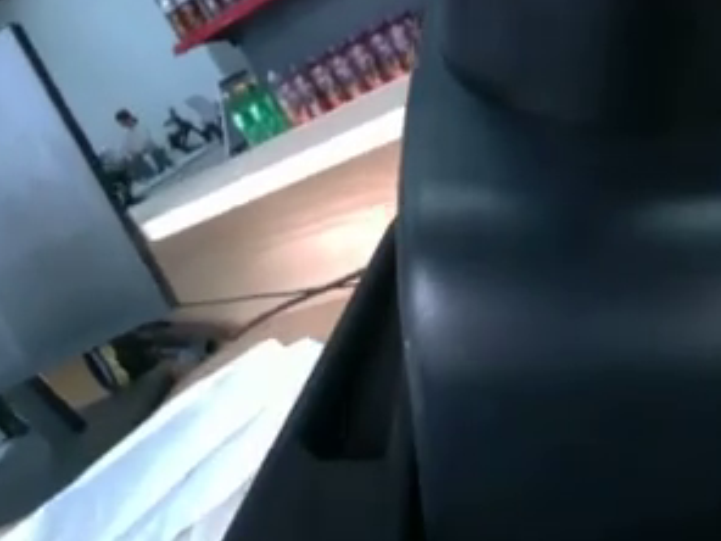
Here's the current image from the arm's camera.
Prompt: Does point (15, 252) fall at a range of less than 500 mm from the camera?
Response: Nope.

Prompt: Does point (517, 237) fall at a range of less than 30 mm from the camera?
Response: Nope.

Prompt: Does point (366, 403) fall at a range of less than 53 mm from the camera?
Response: Nope.

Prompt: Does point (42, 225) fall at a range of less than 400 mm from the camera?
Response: Nope.

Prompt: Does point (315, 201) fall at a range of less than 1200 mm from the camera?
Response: Yep.

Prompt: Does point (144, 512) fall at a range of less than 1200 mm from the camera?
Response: Yep.

